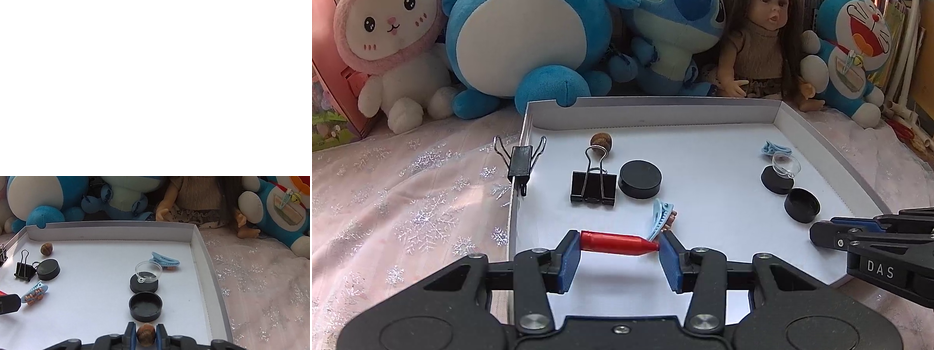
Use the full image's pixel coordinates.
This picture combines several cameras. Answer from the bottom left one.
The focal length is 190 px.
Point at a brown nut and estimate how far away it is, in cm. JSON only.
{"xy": [146, 335], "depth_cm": 15.9}
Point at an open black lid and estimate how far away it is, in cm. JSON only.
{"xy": [146, 306], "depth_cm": 19.3}
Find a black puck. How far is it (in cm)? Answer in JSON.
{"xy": [48, 269], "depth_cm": 23.1}
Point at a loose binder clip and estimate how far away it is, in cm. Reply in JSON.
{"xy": [24, 270], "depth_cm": 22.6}
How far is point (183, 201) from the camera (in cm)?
33.5
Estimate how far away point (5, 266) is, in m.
0.24
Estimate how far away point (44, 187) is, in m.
0.29
